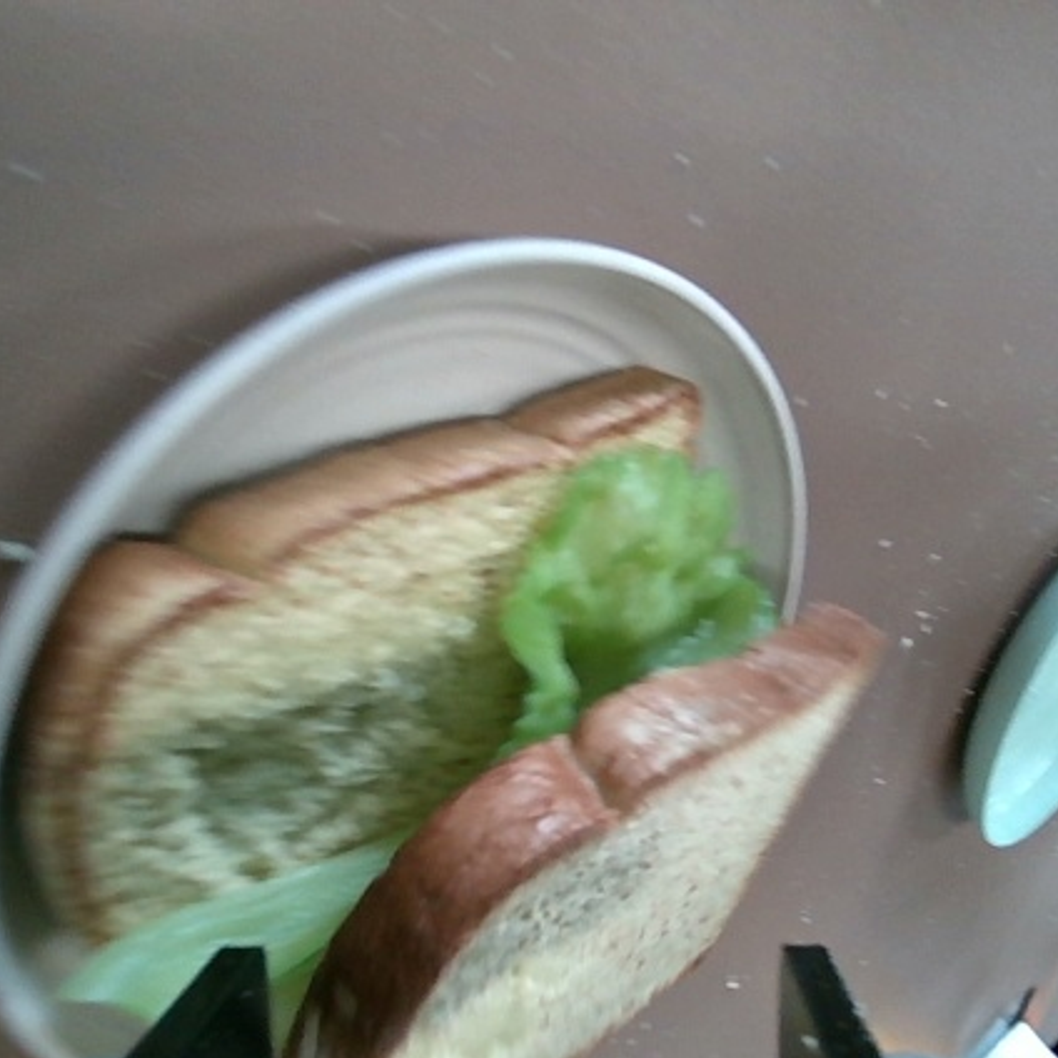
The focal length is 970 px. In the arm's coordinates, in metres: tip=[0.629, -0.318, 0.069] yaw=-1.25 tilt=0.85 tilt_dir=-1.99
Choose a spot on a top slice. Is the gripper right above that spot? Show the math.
Top slice: at (580, 922)
Going straight down, the gripper lands at: (527, 974)
Error right in the image ≈ 0.008 m
Error up in the image ≈ 0.012 m
Image right, in the arm's axes = (cos(yaw), sin(yaw)) = (cos(-1.25), sin(-1.25)) = (0.315, -0.949)
Image up, in the arm's axes = (-sin(yaw), cos(yaw)) = (0.949, 0.315)
Move = error right * image right + error up * image up = 0.008 * (0.315, -0.949) + 0.012 * (0.949, 0.315) = (0.014, -0.004) m
Target = tip + move = (0.629, -0.318) + (0.014, -0.004) = (0.643, -0.322) m
Length of the move = sqrt(0.014^2 + (-0.004)^2) = 0.015 m
Lined up (within 0.02 m)? 0.015 < 0.02, so yes
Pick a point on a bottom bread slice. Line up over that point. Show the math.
Bottom bread slice: at (280, 677)
Going straight down, the gripper lands at: (527, 974)
Error right in the image ≈ -0.013 m
Error up in the image ≈ 0.044 m
Image right, in the arm's axes = (cos(yaw), sin(yaw)) = (cos(-1.25), sin(-1.25)) = (0.315, -0.949)
Image up, in the arm's axes = (-sin(yaw), cos(yaw)) = (0.949, 0.315)
Move = error right * image right + error up * image up = -0.013 * (0.315, -0.949) + 0.044 * (0.949, 0.315) = (0.038, 0.026) m
Target = tip + move = (0.629, -0.318) + (0.038, 0.026) = (0.667, -0.292) m
Length of the move = sqrt(0.038^2 + 0.026^2) = 0.046 m
Lined up already (within 0.02 m)? 0.046 >= 0.02, so no
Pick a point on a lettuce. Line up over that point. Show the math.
Lettuce: at (630, 572)
Going straight down, the gripper lands at: (527, 974)
Error right in the image ≈ 0.059 m
Error up in the image ≈ 0.036 m
Image right, in the arm's axes = (cos(yaw), sin(yaw)) = (cos(-1.25), sin(-1.25)) = (0.315, -0.949)
Image up, in the arm's axes = (-sin(yaw), cos(yaw)) = (0.949, 0.315)
Move = error right * image right + error up * image up = 0.059 * (0.315, -0.949) + 0.036 * (0.949, 0.315) = (0.053, -0.045) m
Target = tip + move = (0.629, -0.318) + (0.053, -0.045) = (0.682, -0.363) m
Length of the move = sqrt(0.053^2 + (-0.045)^2) = 0.070 m
Lined up already (within 0.02 m)? 0.070 >= 0.02, so no
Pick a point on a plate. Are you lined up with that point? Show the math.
Plate: at (405, 310)
Going straight down, the gripper lands at: (527, 974)
Error right in the image ≈ 0.029 m (measured in the arm's xy plane; from this camera angle, the point appears left of the landing spot)
Error up in the image ≈ 0.091 m
Image right, in the arm's axes = (cos(yaw), sin(yaw)) = (cos(-1.25), sin(-1.25)) = (0.315, -0.949)
Image up, in the arm's axes = (-sin(yaw), cos(yaw)) = (0.949, 0.315)
Move = error right * image right + error up * image up = 0.029 * (0.315, -0.949) + 0.091 * (0.949, 0.315) = (0.095, 0.001) m
Target = tip + move = (0.629, -0.318) + (0.095, 0.001) = (0.724, -0.317) m
Length of the move = sqrt(0.095^2 + 0.001^2) = 0.095 m
Lined up (within 0.02 m)? 0.095 >= 0.02, so no
